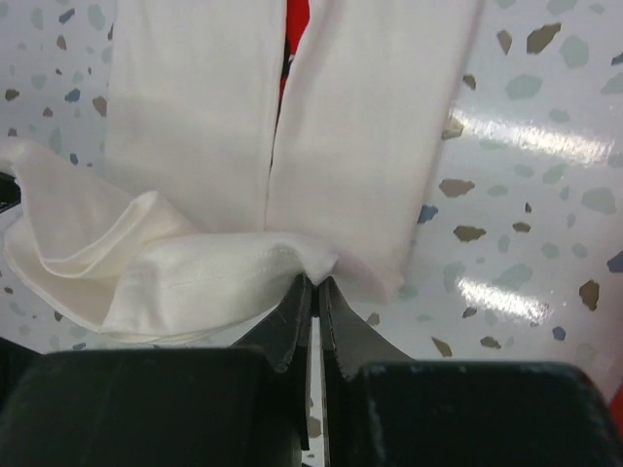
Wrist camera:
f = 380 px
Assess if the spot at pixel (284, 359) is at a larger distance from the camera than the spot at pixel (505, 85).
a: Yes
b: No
b
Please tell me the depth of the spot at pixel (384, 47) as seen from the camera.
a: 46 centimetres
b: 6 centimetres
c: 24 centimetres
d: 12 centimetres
c
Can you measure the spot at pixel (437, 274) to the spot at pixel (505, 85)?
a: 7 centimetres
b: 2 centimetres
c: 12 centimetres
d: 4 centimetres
c
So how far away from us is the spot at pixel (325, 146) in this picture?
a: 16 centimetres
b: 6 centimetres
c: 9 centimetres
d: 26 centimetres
d
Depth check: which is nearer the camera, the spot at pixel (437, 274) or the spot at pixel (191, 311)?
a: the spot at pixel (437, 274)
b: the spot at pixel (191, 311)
b
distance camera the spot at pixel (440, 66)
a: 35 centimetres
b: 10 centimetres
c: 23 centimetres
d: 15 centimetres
c
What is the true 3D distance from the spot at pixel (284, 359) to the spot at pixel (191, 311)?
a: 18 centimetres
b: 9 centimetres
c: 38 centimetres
b
